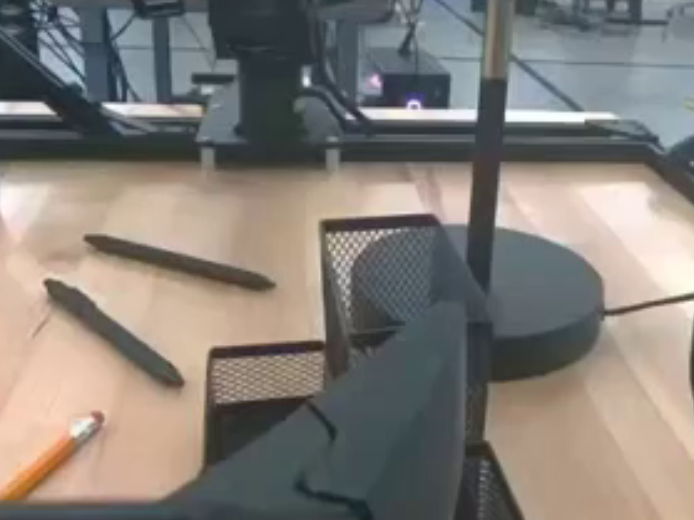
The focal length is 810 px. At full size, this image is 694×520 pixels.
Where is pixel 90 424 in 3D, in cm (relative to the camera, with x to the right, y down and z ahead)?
(-11.5, 7.6, 40.6)

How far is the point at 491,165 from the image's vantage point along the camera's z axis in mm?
459

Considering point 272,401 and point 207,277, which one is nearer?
point 272,401

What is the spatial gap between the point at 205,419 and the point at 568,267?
0.813 feet

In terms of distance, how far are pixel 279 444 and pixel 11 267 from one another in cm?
54.2

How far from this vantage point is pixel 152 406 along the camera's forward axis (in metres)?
0.428

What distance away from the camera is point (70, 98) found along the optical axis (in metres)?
0.747

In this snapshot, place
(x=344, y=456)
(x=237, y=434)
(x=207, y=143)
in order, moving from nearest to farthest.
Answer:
(x=344, y=456) → (x=237, y=434) → (x=207, y=143)

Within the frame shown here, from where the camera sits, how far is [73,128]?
2.523ft

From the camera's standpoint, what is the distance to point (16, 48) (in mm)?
706

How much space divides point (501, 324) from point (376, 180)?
1.073 ft

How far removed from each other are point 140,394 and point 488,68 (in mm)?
249

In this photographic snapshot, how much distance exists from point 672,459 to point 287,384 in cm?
18.5

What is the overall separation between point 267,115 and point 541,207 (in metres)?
0.259

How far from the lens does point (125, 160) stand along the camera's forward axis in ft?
2.516

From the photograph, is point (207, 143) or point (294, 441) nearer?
point (294, 441)

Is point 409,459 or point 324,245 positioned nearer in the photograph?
point 409,459

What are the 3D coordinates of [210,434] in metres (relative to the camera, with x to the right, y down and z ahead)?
(-0.058, 0.076, 0.374)

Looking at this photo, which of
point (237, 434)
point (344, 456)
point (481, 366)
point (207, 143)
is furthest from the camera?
point (207, 143)

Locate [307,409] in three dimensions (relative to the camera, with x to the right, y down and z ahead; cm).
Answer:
(-0.3, 1.4, 7.8)

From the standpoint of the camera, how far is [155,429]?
409 mm

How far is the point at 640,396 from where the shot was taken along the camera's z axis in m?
0.422

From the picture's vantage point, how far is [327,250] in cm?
36.8
